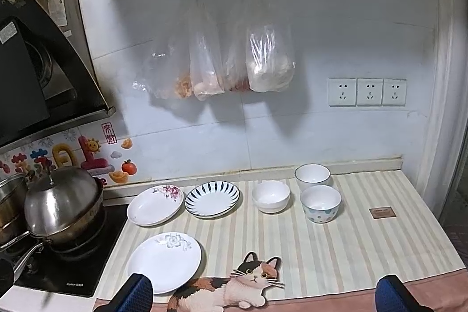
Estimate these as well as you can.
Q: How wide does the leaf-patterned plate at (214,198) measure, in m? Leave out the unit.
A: 0.179
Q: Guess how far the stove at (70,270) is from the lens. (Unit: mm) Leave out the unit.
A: 661
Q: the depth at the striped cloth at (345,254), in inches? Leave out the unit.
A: 25.6
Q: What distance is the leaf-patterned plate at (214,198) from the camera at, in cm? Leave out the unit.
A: 88.2
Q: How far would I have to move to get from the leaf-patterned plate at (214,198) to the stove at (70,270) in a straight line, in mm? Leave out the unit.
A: 523
